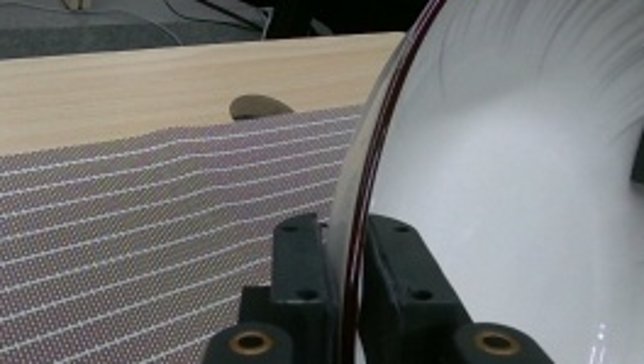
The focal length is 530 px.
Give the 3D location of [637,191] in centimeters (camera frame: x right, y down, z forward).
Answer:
(11.1, 0.4, 19.1)

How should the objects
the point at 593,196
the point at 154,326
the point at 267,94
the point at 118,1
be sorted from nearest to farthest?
the point at 593,196 → the point at 154,326 → the point at 267,94 → the point at 118,1

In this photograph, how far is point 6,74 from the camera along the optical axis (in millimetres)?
298

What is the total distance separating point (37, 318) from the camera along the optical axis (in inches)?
7.92

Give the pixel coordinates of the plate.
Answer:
(542, 203)

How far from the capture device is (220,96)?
0.358 m

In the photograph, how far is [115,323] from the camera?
0.695 ft

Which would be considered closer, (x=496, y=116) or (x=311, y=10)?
(x=496, y=116)

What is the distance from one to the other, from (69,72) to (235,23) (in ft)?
5.345

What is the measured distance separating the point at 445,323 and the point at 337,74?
0.377 meters

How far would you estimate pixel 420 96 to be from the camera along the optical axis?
136 mm

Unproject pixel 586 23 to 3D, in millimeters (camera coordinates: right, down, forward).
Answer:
(80, -48, 168)

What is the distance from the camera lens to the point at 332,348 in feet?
0.266

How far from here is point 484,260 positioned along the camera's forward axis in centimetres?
17.1

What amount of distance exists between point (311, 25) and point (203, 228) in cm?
135.8

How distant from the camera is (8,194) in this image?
0.239m

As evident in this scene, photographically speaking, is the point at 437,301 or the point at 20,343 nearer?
the point at 437,301

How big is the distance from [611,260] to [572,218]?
2.5 cm
